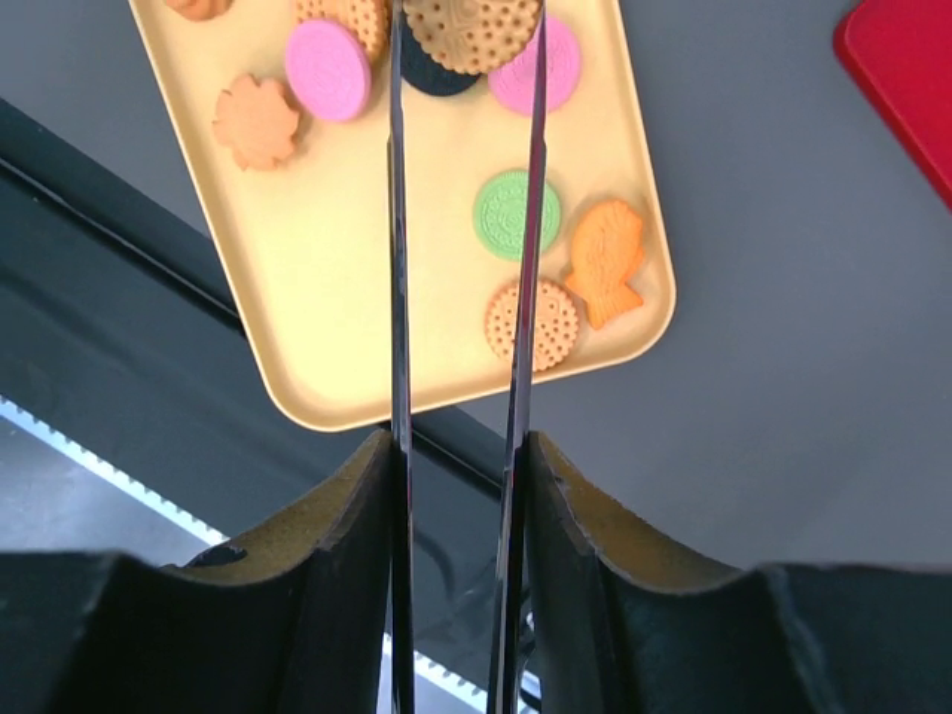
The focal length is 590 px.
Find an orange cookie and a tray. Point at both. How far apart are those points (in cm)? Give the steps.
Orange cookie: at (256, 122), depth: about 28.1 cm
Tray: at (299, 229), depth: about 30.6 cm
Difference in the image plane: about 4.9 cm
Depth difference = 30.6 - 28.1 = 2.5 cm
Total distance = sqrt(difference in the image plane^2 + depth difference^2) = sqrt(4.9^2 + 2.5^2) = 5.5 cm
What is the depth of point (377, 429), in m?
0.332
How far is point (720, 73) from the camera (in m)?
0.276
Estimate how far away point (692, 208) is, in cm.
29.2
